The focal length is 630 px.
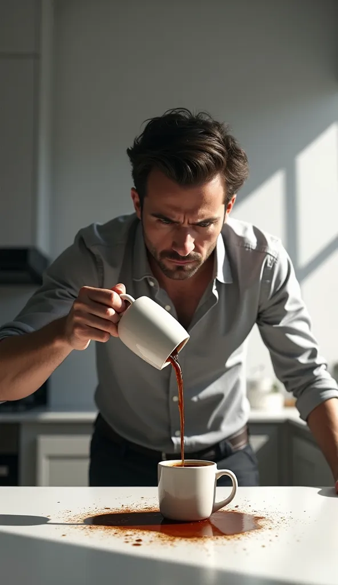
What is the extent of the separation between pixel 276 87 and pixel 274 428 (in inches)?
77.4

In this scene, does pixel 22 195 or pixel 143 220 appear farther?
pixel 22 195

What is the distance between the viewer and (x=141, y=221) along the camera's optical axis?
175cm

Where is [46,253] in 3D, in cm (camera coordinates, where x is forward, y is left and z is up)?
(343, 67, 21)

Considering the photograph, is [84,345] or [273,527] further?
[84,345]

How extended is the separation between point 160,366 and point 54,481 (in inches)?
80.1

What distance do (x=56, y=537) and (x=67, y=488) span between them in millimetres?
342

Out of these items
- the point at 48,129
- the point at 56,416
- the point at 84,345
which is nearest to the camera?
the point at 84,345

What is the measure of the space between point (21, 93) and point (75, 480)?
1.93 meters

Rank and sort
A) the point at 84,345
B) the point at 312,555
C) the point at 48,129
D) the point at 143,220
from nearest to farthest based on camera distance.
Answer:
the point at 312,555 < the point at 84,345 < the point at 143,220 < the point at 48,129

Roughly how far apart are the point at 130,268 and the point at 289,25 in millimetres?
2567

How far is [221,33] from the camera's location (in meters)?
3.67

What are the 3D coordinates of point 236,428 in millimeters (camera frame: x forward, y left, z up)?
(1722, -183, -371)

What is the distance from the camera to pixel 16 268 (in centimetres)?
314

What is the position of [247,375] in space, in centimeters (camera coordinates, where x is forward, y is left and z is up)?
(351, -44, -46)

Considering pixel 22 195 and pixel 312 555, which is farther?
pixel 22 195

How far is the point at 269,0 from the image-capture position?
370cm

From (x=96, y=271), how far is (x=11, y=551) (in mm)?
895

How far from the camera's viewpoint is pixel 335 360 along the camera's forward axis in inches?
139

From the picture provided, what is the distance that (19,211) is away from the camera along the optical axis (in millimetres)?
3195

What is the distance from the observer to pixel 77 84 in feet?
12.0

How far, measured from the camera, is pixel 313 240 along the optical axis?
141 inches

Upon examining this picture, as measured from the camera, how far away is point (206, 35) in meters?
3.68
